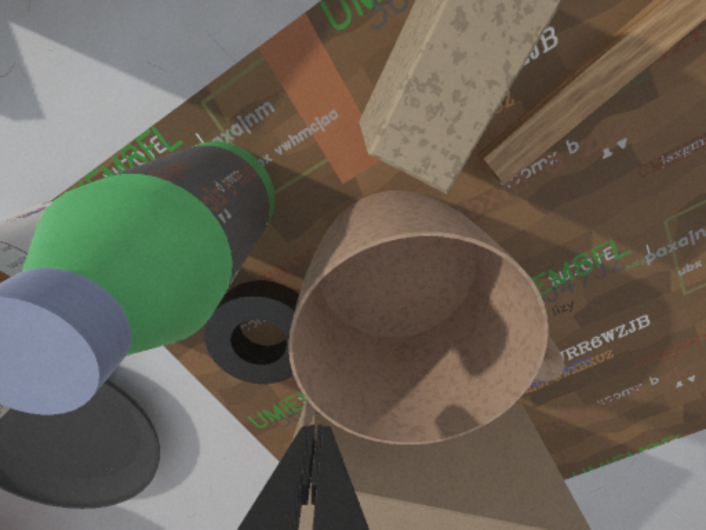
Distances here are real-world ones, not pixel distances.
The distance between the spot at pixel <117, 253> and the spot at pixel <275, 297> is 12 cm.
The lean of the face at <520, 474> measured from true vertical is 0°.
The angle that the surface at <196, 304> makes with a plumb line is 28°.
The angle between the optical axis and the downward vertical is 25°.
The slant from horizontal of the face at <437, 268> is 0°.
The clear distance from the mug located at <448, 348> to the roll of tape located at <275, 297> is 1 cm.
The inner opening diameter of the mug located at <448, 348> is 10 cm.
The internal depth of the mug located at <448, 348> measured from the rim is 7 cm.
